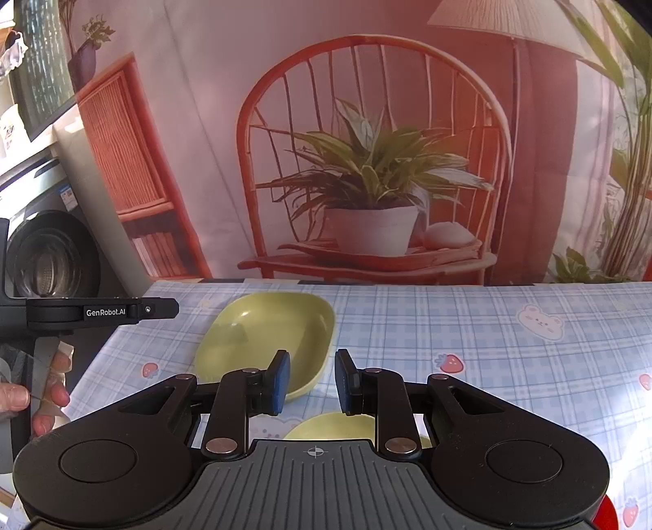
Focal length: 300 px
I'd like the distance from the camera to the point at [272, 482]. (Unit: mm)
46 mm
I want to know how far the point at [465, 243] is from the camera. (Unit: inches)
17.9 in
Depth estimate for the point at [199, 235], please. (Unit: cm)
54.2 cm
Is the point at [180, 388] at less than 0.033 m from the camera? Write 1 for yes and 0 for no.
0
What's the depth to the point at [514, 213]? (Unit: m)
0.401 m
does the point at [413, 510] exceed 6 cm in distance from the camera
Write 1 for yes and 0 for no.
0
